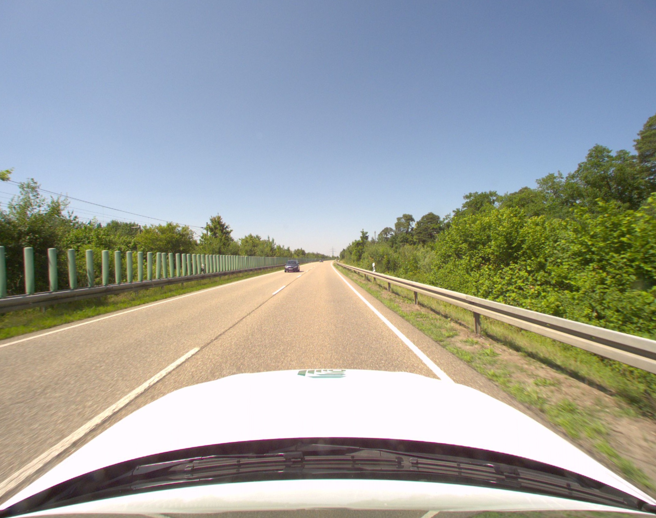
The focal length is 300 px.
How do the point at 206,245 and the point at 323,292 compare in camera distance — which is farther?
the point at 206,245

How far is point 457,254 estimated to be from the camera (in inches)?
549

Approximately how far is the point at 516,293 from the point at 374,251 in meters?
28.5

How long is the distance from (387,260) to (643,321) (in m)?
30.4

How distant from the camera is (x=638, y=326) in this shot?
559cm

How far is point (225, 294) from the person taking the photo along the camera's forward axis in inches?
524

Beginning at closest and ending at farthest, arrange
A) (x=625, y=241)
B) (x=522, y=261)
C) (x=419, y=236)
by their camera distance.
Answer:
(x=625, y=241) < (x=522, y=261) < (x=419, y=236)

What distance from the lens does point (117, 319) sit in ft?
25.4

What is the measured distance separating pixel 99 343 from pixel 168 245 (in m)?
19.4

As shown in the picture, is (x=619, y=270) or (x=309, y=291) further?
(x=309, y=291)

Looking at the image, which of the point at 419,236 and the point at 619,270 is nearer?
the point at 619,270

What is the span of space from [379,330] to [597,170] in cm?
3768

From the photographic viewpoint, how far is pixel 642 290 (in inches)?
246

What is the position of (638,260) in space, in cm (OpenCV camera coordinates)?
(619, 4, 617)

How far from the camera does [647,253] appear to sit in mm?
6101

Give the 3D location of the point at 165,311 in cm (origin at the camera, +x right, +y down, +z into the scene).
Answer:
(-498, 158, 891)

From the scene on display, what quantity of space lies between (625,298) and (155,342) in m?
8.81

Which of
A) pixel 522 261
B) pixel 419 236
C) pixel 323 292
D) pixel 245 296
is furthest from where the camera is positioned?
pixel 419 236

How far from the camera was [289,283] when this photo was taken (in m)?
18.6

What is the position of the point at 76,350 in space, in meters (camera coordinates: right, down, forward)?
(-4.39, 1.59, 5.04)

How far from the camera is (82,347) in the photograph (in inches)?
205

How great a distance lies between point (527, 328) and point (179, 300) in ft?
36.2

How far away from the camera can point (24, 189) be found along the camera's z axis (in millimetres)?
10000
